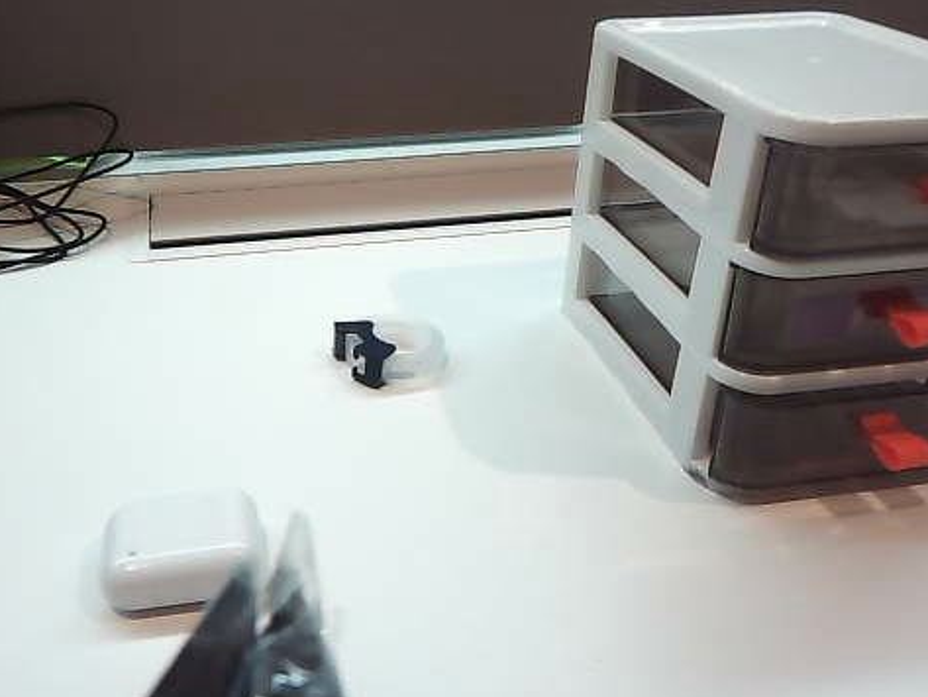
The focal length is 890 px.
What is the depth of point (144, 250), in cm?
56.6
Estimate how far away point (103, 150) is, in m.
0.66
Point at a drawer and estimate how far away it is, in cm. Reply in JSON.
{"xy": [846, 203], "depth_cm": 31.0}
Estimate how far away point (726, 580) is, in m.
0.32
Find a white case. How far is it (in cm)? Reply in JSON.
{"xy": [181, 552], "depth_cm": 30.7}
